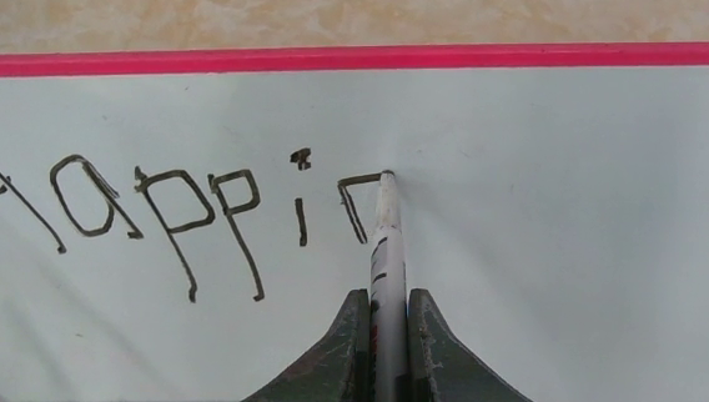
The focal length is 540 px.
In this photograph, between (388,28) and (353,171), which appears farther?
(388,28)

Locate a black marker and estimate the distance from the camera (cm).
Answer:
(386,241), 15.2 cm

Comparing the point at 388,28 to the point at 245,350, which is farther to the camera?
the point at 388,28

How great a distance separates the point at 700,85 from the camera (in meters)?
0.154

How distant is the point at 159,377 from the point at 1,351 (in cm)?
7.1

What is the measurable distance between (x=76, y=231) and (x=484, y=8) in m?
0.351

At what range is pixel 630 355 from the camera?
0.721 ft

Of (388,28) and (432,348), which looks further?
(388,28)

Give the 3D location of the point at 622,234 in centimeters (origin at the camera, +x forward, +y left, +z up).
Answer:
(18.7, -9.7, -1.2)

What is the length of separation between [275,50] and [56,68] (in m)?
0.068

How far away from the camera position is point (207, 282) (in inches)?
8.74

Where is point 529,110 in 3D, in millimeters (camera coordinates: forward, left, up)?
(165, -55, 28)

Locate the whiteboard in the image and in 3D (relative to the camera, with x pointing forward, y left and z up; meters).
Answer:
(629, 199), at (0.178, -0.095, 0.001)

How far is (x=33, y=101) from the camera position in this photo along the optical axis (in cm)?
18.3

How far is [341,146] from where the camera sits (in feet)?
0.590

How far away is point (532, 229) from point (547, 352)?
6.8 cm

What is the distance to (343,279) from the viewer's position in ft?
0.700

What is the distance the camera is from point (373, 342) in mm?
100

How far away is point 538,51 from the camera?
15.6cm
